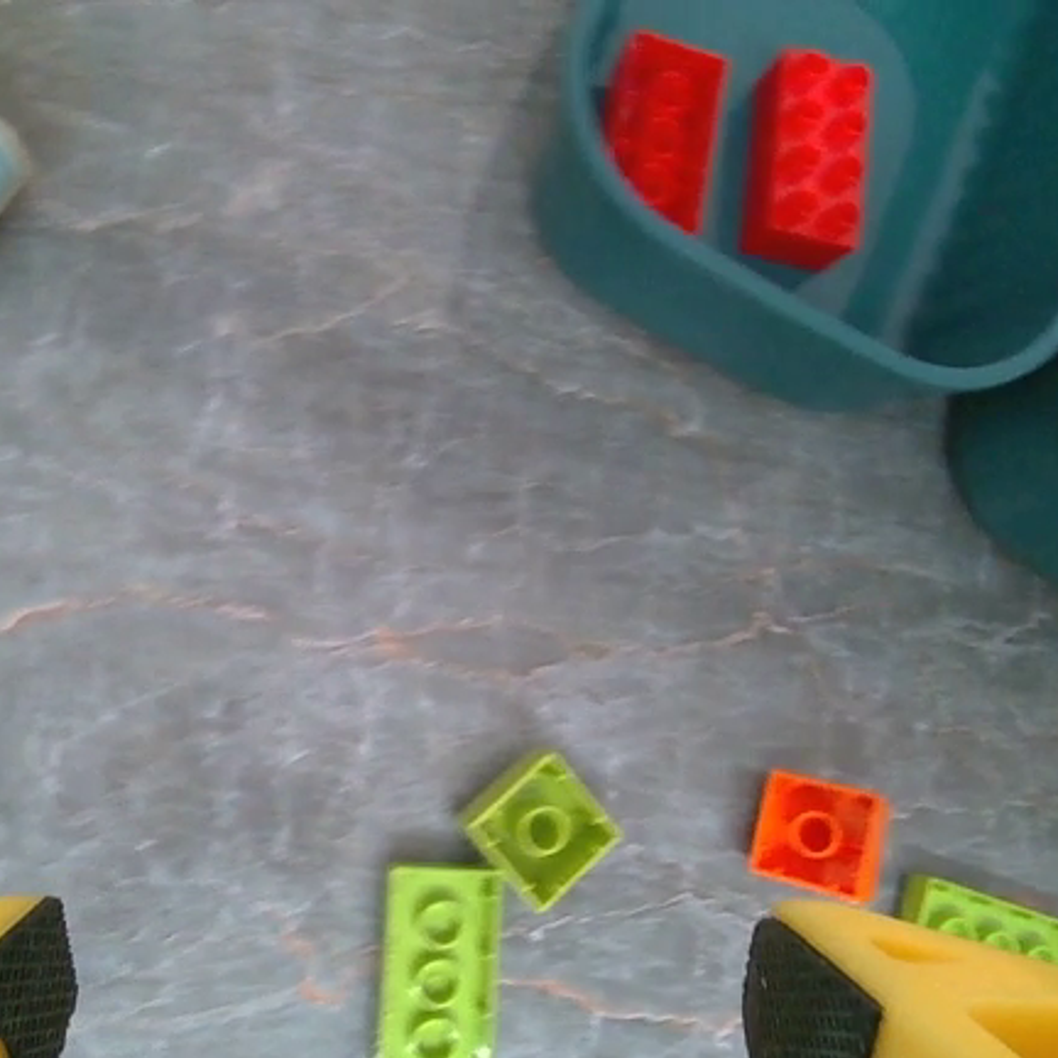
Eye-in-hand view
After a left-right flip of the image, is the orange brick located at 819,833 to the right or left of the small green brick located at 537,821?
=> Left
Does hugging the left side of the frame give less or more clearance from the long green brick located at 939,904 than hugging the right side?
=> More
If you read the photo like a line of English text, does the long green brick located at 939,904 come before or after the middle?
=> After
